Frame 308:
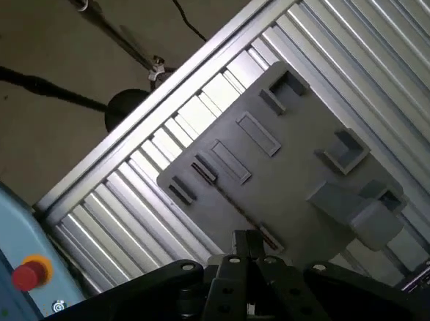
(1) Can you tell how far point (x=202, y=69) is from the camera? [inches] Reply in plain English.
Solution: The range from the camera to point (x=202, y=69) is 13.7in.
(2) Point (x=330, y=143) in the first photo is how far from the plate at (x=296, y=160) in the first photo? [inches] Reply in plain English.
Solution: The Euclidean distance from the plate at (x=296, y=160) in the first photo to point (x=330, y=143) in the first photo measures 1.8in.
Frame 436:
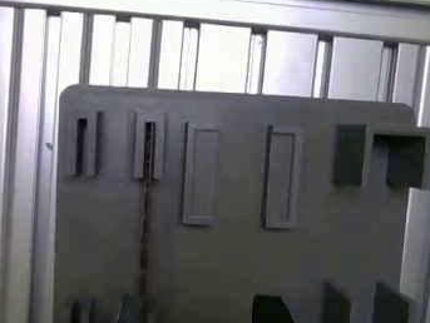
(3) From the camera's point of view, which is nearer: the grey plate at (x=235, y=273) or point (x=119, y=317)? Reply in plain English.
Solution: Between the grey plate at (x=235, y=273) and point (x=119, y=317), the lens is nearest to point (x=119, y=317).
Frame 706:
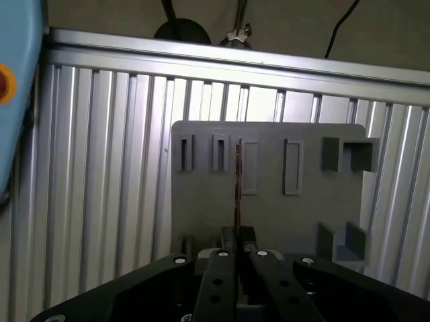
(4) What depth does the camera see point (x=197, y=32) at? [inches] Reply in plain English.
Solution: Seen from the camera, point (x=197, y=32) lies at a depth of 39.5in.
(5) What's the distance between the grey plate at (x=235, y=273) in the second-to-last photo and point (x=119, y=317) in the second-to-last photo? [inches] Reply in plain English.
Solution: Going straight from the grey plate at (x=235, y=273) in the second-to-last photo to point (x=119, y=317) in the second-to-last photo covers 6.5in.
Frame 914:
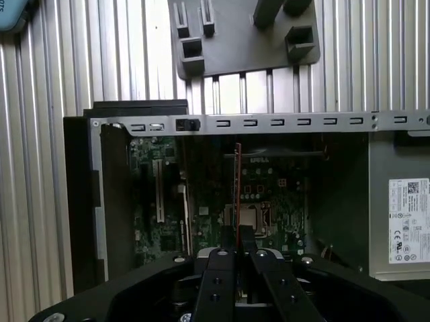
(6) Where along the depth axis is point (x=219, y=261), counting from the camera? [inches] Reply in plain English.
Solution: Point (x=219, y=261) appears at a camera distance of 4.5in.
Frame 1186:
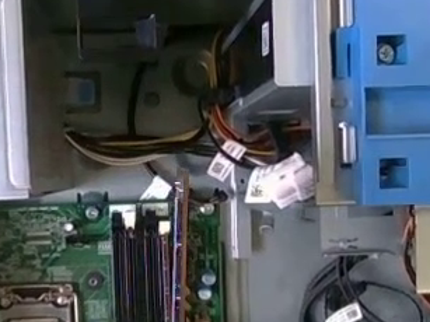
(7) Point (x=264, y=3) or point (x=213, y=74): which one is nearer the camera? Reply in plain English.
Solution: Between point (x=264, y=3) and point (x=213, y=74), the one closer to the camera is point (x=264, y=3).
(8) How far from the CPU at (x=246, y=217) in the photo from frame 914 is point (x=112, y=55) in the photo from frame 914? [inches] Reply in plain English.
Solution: From point (x=112, y=55) in the photo from frame 914 to the CPU at (x=246, y=217) in the photo from frame 914 it is 11.8in.
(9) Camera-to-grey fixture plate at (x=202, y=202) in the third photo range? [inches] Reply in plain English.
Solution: The grey fixture plate at (x=202, y=202) in the third photo appears at a camera distance of 11.2in.
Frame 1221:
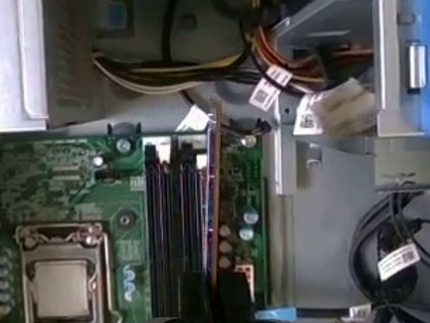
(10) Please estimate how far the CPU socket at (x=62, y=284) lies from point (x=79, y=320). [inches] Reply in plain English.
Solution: The distance separating the CPU socket at (x=62, y=284) and point (x=79, y=320) is roughly 0.9in.
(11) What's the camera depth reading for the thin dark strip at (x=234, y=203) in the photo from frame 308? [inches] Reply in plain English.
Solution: The distance between the lens and the thin dark strip at (x=234, y=203) in the photo from frame 308 is 13.5in.
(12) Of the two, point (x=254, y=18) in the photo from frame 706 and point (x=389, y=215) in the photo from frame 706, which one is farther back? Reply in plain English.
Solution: Ranking point (x=254, y=18) in the photo from frame 706 and point (x=389, y=215) in the photo from frame 706 by depth, the farther comes out as point (x=254, y=18) in the photo from frame 706.
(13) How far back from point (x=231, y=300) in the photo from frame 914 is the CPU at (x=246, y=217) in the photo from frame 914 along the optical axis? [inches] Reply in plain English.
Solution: The camera's distance to the CPU at (x=246, y=217) in the photo from frame 914 is greater than its distance to point (x=231, y=300) in the photo from frame 914 by 11.4in.
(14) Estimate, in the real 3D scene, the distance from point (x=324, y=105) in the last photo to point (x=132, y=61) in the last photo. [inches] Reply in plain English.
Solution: A string stretched from point (x=324, y=105) in the last photo to point (x=132, y=61) in the last photo would measure 5.7in.
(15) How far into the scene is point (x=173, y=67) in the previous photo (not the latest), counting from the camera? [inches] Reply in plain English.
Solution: Point (x=173, y=67) in the previous photo (not the latest) lies at roughly 14.2in from the camera.
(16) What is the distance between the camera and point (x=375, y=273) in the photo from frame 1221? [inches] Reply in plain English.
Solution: Relative to the camera, point (x=375, y=273) in the photo from frame 1221 sits at a depth of 13.9in.
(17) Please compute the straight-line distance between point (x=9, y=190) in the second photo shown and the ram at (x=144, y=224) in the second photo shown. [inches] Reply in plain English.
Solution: Measured point to point, point (x=9, y=190) in the second photo shown and the ram at (x=144, y=224) in the second photo shown are 3.2in apart.
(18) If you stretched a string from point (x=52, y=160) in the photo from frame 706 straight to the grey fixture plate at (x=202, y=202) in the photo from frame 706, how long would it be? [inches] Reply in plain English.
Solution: From point (x=52, y=160) in the photo from frame 706 to the grey fixture plate at (x=202, y=202) in the photo from frame 706 it is 6.7in.
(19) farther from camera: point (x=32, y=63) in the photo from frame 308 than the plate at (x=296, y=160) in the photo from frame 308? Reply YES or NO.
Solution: YES
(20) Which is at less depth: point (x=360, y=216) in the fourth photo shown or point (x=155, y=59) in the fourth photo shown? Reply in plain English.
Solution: Out of point (x=360, y=216) in the fourth photo shown and point (x=155, y=59) in the fourth photo shown, closest to the camera is point (x=360, y=216) in the fourth photo shown.
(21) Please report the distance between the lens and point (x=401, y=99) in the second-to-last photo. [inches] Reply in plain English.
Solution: The distance from the camera to point (x=401, y=99) in the second-to-last photo comes out to 8.4in.
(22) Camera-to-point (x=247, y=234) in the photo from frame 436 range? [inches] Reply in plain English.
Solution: From the lens, point (x=247, y=234) in the photo from frame 436 is about 11.5in away.
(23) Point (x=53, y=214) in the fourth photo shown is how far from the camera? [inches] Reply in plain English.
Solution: The camera is separated from point (x=53, y=214) in the fourth photo shown by 15.3in.
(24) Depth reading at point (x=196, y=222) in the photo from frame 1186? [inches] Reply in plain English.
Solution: The z-distance from the camera to point (x=196, y=222) in the photo from frame 1186 is 13.8in.
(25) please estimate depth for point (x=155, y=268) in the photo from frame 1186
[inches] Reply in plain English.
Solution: In camera coordinates, point (x=155, y=268) in the photo from frame 1186 has a depth of 13.4in.
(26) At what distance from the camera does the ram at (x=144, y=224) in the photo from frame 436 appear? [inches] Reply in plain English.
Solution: The camera sees the ram at (x=144, y=224) in the photo from frame 436 at a depth of 11.1in.
